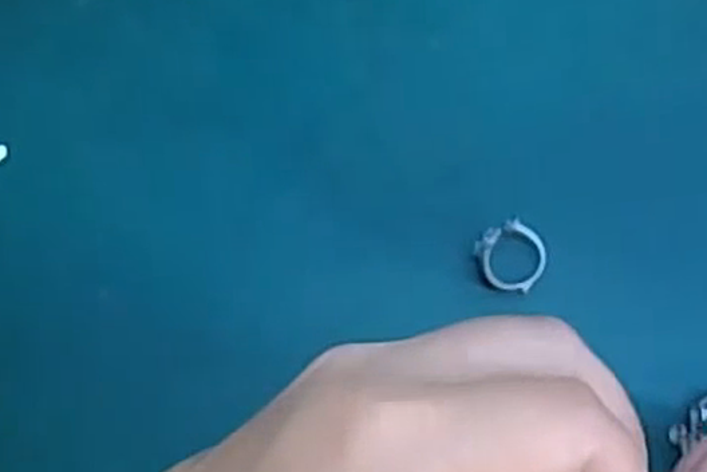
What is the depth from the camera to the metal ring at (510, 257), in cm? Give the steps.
Opposite edges: (510, 219), (510, 295)
True size across the line of sight: about 2.5 cm
Size in pixels = 295 - 219 = 76 px
Focal length: about 990 px
Depth = focal length * true size / size in pixels = 990 * 2.5 / 76 = 32.6 cm
